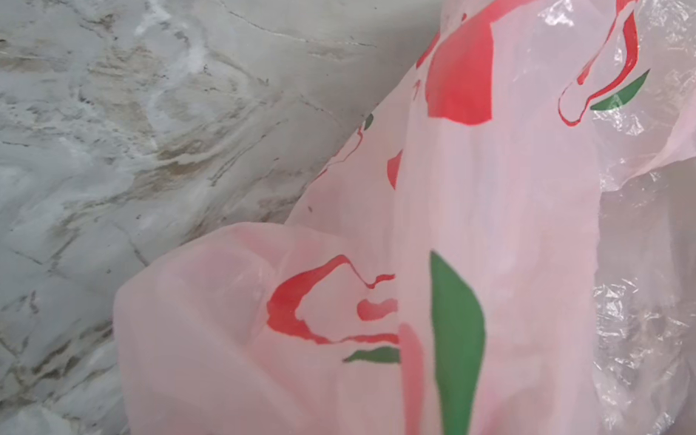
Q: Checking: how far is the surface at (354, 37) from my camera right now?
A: 343 mm.
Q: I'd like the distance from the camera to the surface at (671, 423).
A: 229 mm.
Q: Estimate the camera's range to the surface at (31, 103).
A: 317 mm.
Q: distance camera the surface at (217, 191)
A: 290 mm.
